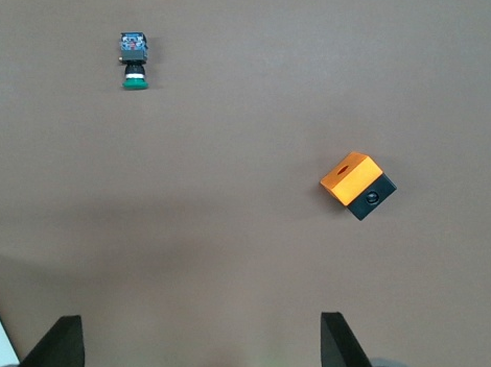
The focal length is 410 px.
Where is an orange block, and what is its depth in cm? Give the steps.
Location: (357, 171)
Opposite edges: (332, 195), (370, 159)
Size in the image = √((370 − 332)² + (195 − 159)²) = 52 px
True size ≈ 7.5 cm
Distance = focal length × true size / size in the image = 410 × 7.5 / 52 = 59.1 cm
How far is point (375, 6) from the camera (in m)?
0.612
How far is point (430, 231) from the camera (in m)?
0.666
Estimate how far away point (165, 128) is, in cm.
63.7
